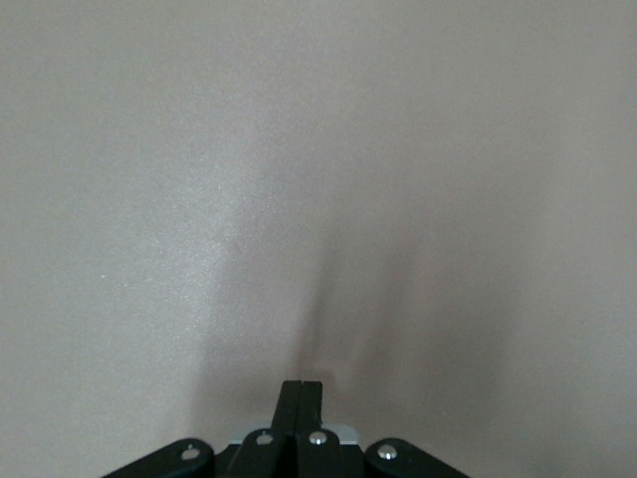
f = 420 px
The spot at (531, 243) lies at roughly 17.9 centimetres from the camera.
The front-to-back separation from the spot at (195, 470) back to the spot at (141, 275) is 6.5 centimetres.
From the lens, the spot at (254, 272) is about 17.2 centimetres away.
